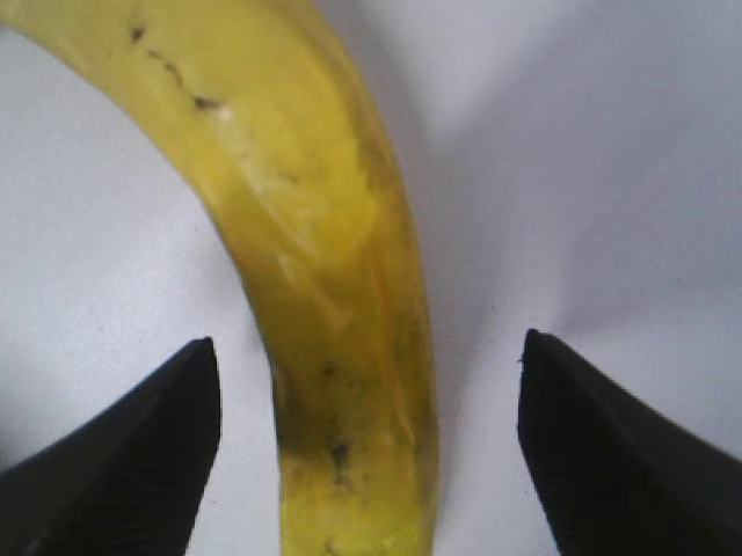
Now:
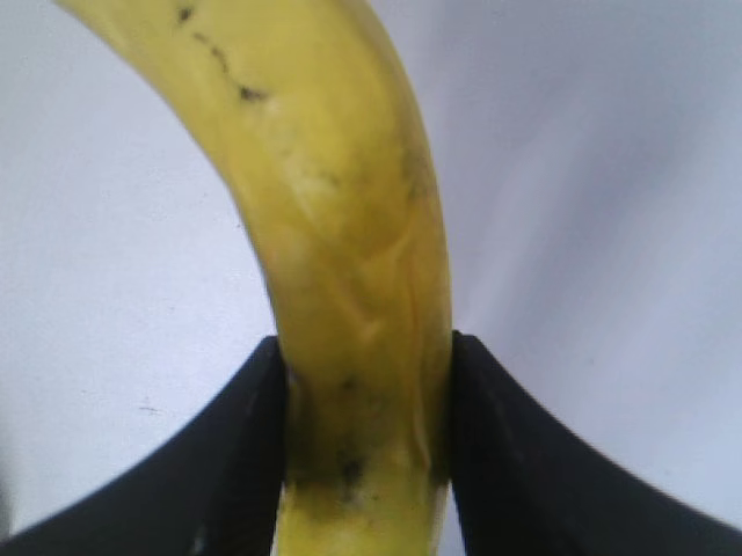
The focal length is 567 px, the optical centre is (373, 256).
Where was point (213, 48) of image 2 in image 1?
moved
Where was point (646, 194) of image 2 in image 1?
out of view
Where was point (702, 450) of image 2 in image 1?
out of view
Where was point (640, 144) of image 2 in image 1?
out of view
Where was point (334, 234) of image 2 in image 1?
moved
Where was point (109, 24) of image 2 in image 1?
moved
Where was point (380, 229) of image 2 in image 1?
moved
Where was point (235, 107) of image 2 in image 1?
moved
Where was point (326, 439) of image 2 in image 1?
moved
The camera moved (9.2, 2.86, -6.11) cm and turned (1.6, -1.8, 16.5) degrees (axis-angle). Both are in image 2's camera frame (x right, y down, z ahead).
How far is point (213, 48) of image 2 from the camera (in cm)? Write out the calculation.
Match in image 1: it moved, so can't triangulate
Depth by eye ≈ 8.2 cm
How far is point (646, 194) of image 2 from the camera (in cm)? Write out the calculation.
Match in image 1: out of view, so can't triangulate
Depth by eye ≈ 19.8 cm
